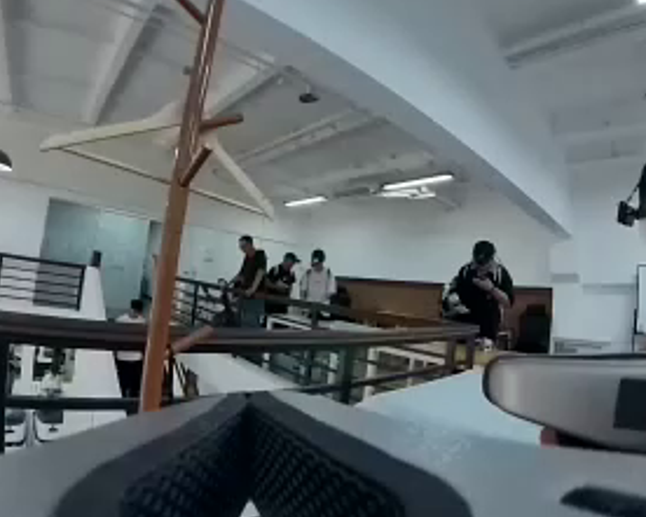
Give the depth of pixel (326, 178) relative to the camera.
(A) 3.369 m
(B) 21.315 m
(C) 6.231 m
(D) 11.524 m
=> C
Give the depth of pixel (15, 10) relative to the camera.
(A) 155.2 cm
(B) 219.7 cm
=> B
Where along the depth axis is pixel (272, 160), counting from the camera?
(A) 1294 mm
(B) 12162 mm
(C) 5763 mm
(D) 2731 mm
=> C
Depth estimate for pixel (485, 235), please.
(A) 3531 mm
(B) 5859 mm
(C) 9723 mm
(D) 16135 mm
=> B
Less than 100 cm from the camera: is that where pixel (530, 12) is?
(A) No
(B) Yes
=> A
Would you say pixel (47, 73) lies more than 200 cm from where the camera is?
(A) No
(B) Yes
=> B
